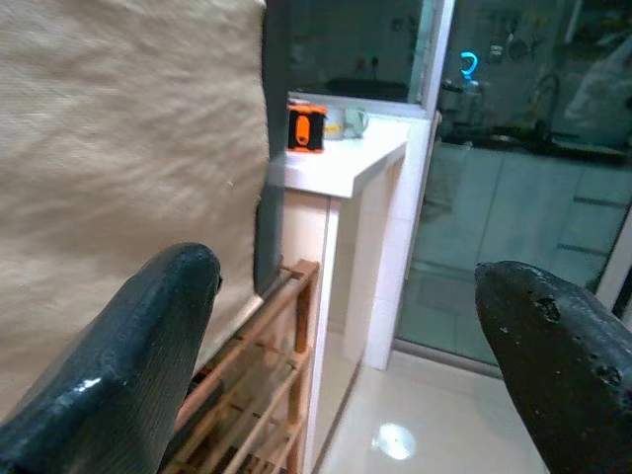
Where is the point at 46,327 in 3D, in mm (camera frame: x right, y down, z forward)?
(-158, 56, 232)

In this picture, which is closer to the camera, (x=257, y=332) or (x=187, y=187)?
(x=187, y=187)

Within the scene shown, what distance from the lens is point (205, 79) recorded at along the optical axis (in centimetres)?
32.4

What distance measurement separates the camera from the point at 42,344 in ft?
0.76

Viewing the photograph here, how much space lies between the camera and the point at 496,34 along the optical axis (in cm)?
105.7

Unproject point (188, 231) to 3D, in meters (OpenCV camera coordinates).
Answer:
(-0.110, 0.000, 0.340)

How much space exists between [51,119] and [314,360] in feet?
2.21

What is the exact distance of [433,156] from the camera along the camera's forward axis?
1.21 metres

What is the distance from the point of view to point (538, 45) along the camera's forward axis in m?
1.04

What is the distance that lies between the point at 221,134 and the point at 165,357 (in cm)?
31.7

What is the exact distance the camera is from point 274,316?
0.57 m

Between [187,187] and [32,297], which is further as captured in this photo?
[187,187]

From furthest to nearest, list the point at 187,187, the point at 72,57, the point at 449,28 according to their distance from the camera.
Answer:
the point at 449,28, the point at 187,187, the point at 72,57

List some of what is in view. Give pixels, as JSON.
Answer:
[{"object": "white counter", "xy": [345, 162]}]

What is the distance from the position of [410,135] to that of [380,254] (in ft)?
1.18

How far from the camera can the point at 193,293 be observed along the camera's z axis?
0.267ft

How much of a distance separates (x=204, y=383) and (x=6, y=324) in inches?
9.51

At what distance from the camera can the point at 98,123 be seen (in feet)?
0.79
